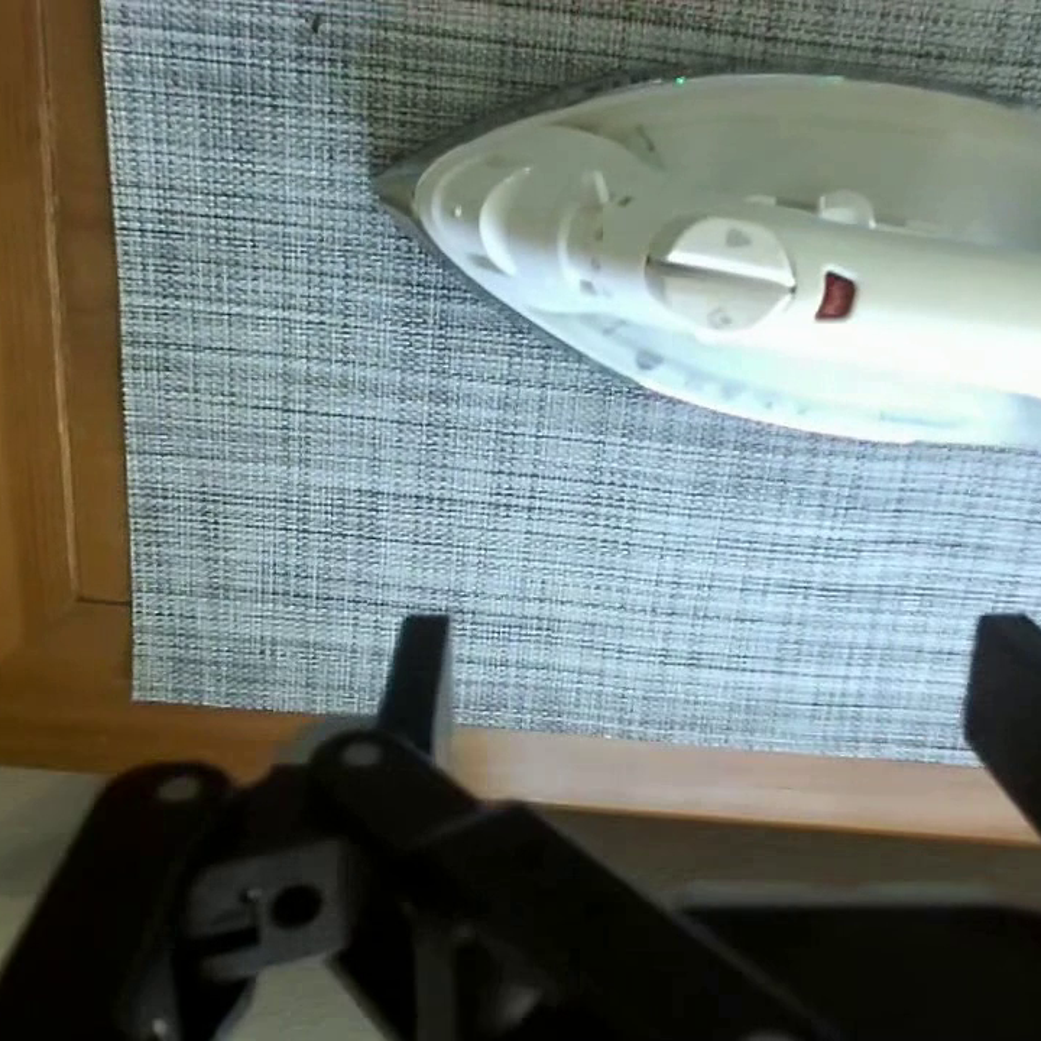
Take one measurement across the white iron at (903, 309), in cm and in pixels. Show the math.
True size ≈ 10.6 cm
Edge pixels: (886, 440), (932, 91)
Size in pixels = √((932 - 886)² + (440 - 91)²) = 352 px
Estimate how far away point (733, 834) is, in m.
0.458
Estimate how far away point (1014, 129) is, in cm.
31.0
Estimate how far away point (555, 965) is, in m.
0.081
